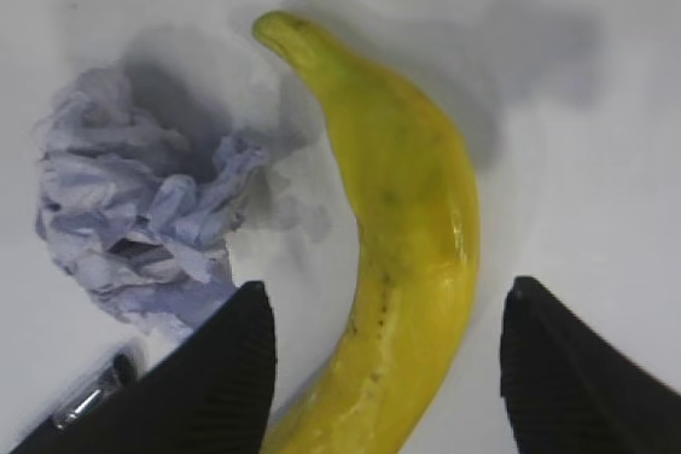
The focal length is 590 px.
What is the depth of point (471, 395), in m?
0.196
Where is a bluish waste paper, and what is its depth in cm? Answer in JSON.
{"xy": [129, 225], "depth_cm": 15.4}
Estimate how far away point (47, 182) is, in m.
0.156
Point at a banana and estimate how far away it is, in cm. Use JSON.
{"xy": [399, 149], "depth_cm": 14.9}
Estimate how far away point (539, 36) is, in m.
0.165
